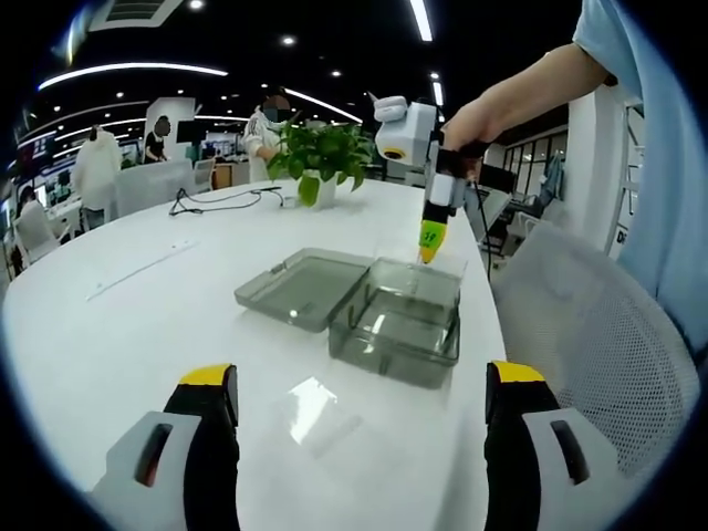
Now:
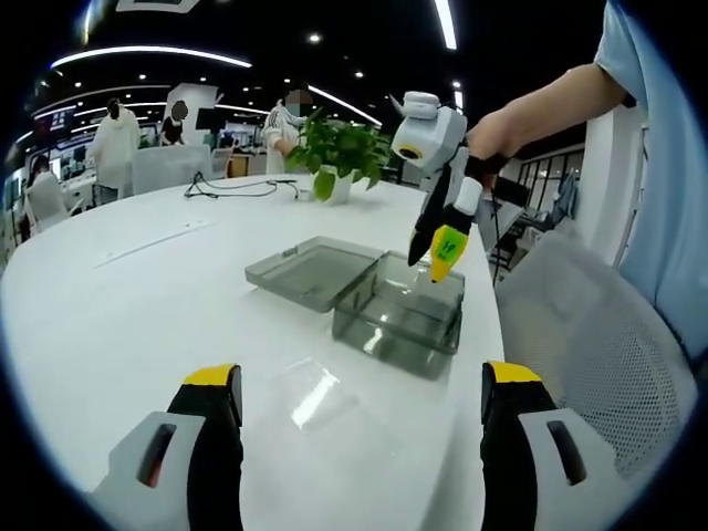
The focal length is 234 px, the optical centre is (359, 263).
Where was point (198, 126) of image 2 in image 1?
[179, 139]
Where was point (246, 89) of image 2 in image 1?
[224, 97]
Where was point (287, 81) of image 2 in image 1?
[264, 86]
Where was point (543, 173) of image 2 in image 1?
[528, 156]
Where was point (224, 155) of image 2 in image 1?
[207, 166]
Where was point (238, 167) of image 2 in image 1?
[222, 177]
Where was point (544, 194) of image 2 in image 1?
[531, 178]
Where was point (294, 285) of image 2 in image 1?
[286, 305]
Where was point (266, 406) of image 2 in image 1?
[270, 433]
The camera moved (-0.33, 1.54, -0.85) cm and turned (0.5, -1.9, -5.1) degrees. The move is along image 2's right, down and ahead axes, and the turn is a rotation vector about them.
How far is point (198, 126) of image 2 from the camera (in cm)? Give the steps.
In image 1: (179, 139)
Lens distortion: too large to triangulate
Depth by eye: about 248.9 cm
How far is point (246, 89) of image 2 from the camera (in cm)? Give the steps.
In image 1: (224, 97)
Lens distortion: too large to triangulate
Depth by eye: about 397.2 cm
